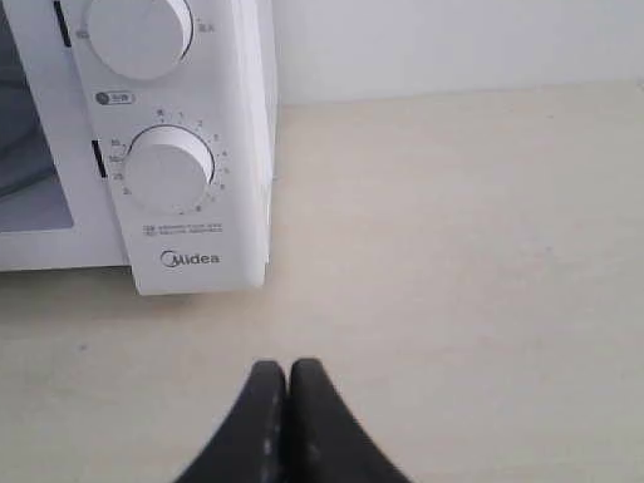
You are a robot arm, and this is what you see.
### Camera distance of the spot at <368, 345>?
373 millimetres

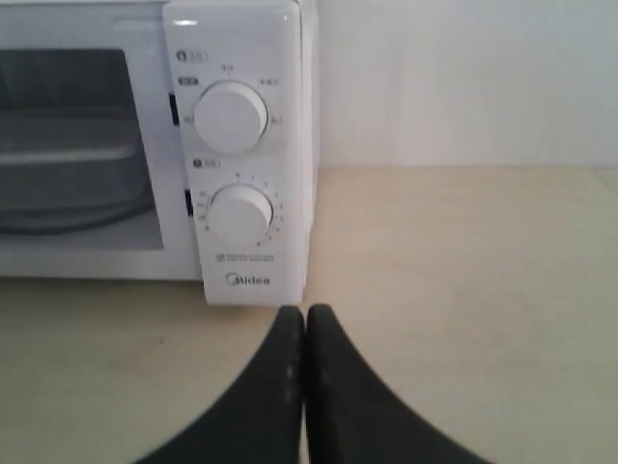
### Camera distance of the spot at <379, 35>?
594 millimetres

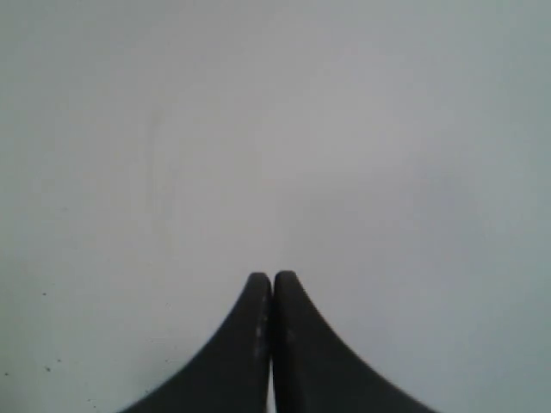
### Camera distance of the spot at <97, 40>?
391 millimetres

